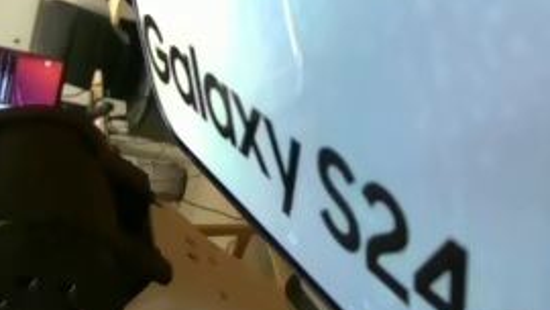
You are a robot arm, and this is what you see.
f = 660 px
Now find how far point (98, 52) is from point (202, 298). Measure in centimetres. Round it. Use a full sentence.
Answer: The 3D distance between point (202, 298) and point (98, 52) comes to 332 centimetres.
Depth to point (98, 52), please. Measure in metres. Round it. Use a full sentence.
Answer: From where the picture was taken, point (98, 52) is about 3.46 metres away.
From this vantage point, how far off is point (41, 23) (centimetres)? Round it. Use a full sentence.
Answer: From where the picture was taken, point (41, 23) is about 352 centimetres away.
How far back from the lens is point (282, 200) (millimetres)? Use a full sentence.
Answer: Seen from the camera, point (282, 200) lies at a depth of 65 millimetres.
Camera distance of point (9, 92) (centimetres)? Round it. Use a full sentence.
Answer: Seen from the camera, point (9, 92) lies at a depth of 310 centimetres.
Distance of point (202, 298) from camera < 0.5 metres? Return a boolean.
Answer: true
